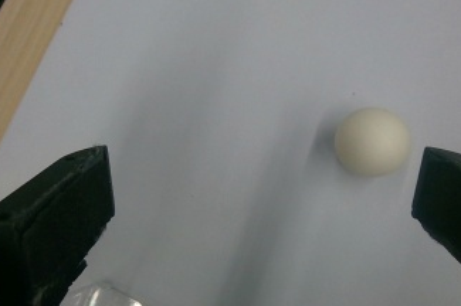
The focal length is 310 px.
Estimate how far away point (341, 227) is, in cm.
19.2
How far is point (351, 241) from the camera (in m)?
0.190
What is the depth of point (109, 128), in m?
0.236
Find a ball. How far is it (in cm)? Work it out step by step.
Location: (370, 142)
Edges: (372, 108), (372, 176)
Span in pixels = 176 - 108 = 68 px
Actual span ≈ 3.8 cm
Depth = focal length × actual span / span in pixels = 310 × 3.8 / 68 = 17.3 cm
